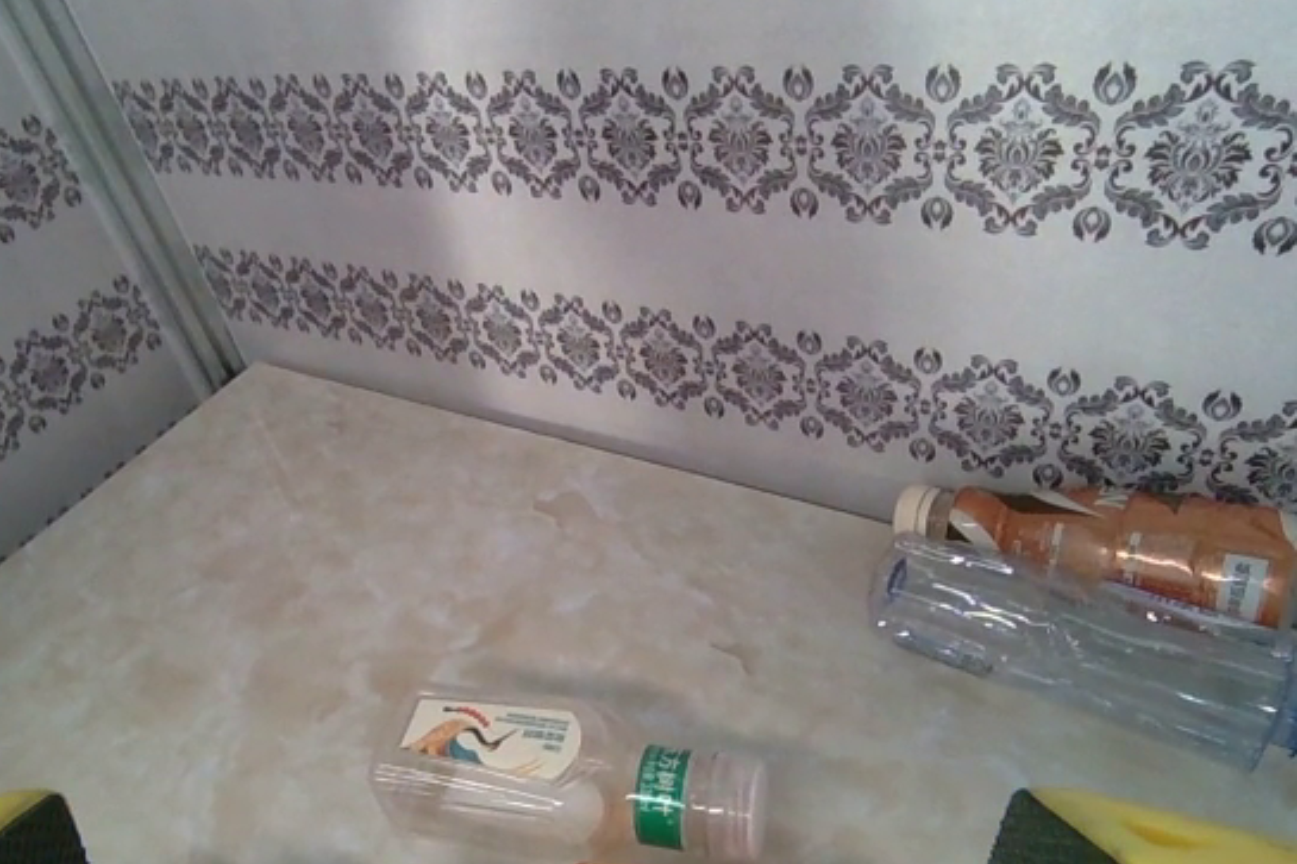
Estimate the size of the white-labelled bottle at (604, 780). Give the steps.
True span ~ 16.1 cm
Opposite edges: (373, 758), (764, 796)
Span in the image = sqrt((764 - 373)**2 + (796 - 758)**2) = 393 px
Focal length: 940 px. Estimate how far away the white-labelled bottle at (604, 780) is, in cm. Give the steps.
Distance = focal length * true span / span in the image = 940 * 16.1 / 393 = 38.5 cm
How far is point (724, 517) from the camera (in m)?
0.540
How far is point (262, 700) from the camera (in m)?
0.514
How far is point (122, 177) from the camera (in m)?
0.721
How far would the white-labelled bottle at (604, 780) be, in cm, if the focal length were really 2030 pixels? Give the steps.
Distance = focal length * true span / span in the image = 2030 * 16.1 / 393 = 83.2 cm
